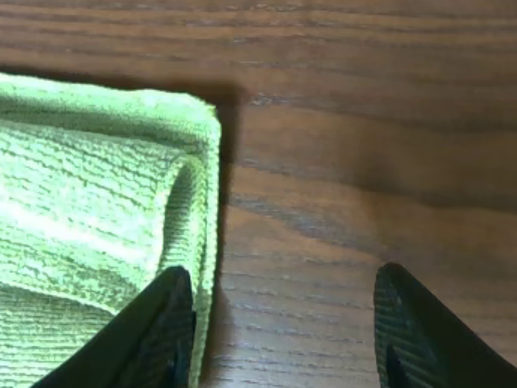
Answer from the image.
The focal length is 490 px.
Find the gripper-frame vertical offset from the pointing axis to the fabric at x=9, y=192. down: 0.021 metres
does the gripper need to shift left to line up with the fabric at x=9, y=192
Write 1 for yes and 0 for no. 1
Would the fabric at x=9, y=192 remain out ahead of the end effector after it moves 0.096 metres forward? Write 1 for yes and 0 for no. 0
